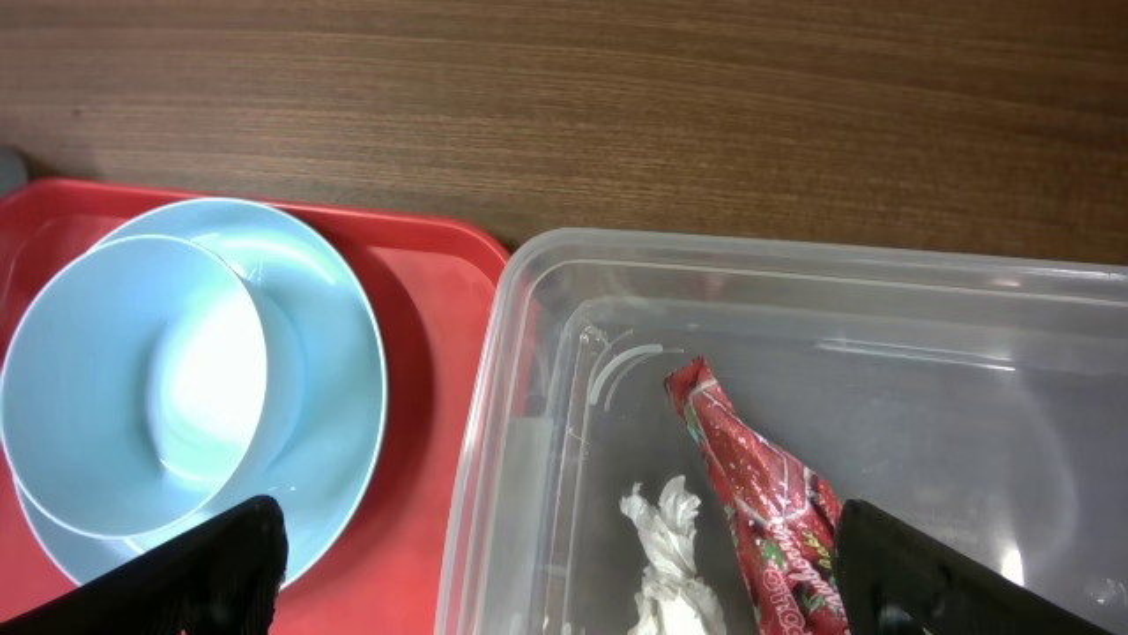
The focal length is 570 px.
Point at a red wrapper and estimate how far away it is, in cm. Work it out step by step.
Position in the image: (781, 503)
Edges: (726, 513), (818, 478)
Span in the image = sqrt((818 - 726)**2 + (513 - 478)**2) = 98 px
True span ~ 3.7 cm
Depth = focal length * true span / span in the image = 570 * 3.7 / 98 = 21.5 cm
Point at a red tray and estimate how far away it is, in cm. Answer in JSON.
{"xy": [425, 261], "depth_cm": 26.6}
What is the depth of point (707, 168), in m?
0.259
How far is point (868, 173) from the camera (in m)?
0.249
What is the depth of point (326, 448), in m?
0.252
